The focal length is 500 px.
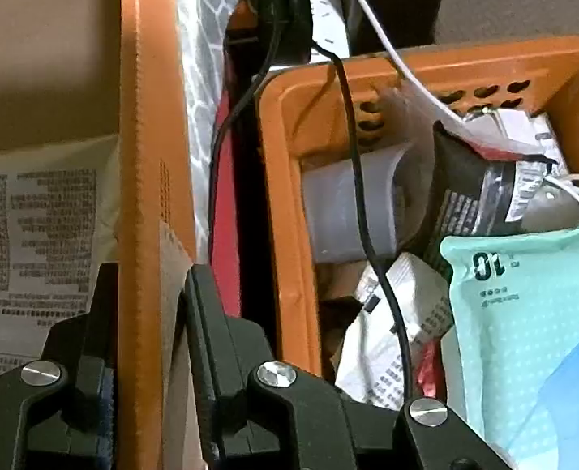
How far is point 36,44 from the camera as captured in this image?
0.688 ft

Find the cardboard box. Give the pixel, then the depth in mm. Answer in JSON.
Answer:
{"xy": [138, 64], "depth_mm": 100}

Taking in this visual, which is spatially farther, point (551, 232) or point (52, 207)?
point (551, 232)

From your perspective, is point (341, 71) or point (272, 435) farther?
point (341, 71)

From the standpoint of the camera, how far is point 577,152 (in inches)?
12.45

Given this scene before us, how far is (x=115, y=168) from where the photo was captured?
141 mm

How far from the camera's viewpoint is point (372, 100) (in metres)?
0.290

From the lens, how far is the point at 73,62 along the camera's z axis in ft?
0.676

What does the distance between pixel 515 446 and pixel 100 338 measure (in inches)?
8.00

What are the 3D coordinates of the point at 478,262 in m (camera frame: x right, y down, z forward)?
(0.094, 0.016, 0.234)

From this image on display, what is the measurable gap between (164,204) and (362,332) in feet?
0.555

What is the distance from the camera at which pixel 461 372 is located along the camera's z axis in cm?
22.0

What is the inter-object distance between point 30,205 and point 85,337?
68 mm

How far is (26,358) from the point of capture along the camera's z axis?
0.126 m

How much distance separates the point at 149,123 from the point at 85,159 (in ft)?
0.152

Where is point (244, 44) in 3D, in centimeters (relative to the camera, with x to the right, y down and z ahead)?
(-3.0, -14.2, 35.5)

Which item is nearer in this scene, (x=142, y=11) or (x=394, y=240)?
(x=142, y=11)

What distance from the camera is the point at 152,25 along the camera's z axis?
119 millimetres
